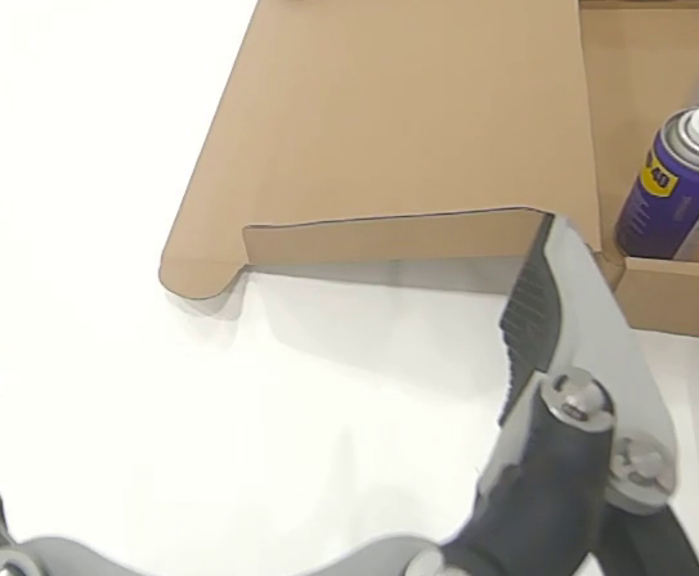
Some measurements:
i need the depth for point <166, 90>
The estimated depth of point <166, 90> from the camera is 508 mm.

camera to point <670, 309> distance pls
The camera is separated from point <670, 309> by 356 mm.

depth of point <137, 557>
In camera coordinates, point <137, 557> has a depth of 338 mm.

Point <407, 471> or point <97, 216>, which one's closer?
Of point <97, 216> and point <407, 471>, the camera is closer to point <407, 471>.

